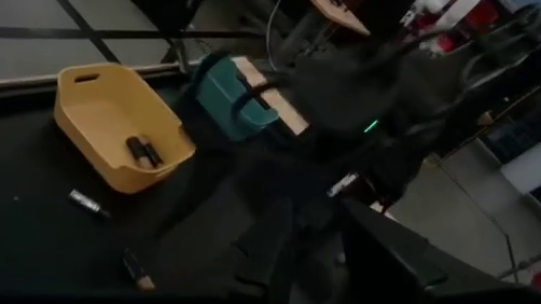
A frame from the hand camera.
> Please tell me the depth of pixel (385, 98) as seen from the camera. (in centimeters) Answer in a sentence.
The distance between the lens and pixel (385, 98) is 22.9 centimeters.
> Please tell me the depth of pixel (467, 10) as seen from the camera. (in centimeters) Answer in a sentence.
The distance between the lens and pixel (467, 10) is 202.3 centimeters.
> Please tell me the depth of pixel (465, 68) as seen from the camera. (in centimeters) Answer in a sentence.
The distance between the lens and pixel (465, 68) is 32.7 centimeters.
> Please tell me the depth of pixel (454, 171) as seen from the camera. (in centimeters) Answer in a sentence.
The distance between the lens and pixel (454, 171) is 389.8 centimeters.
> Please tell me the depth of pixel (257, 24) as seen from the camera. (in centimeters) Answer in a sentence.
The distance between the lens and pixel (257, 24) is 328.4 centimeters.
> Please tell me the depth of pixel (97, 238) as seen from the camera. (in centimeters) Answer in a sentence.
The distance between the lens and pixel (97, 238) is 35.1 centimeters.
